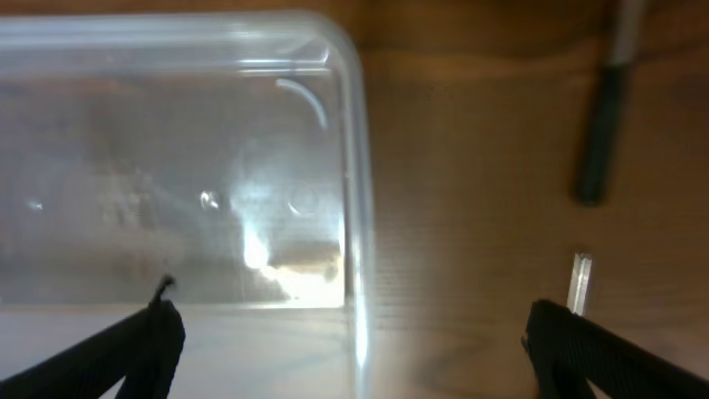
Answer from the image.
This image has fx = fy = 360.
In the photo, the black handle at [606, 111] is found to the right of the gripper.
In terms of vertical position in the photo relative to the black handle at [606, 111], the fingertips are further down.
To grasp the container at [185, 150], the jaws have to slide left.
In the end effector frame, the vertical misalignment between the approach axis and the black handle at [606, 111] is 3 centimeters up.
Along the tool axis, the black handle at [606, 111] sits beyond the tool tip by 13 centimeters.
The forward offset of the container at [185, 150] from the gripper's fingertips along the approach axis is 14 centimeters.
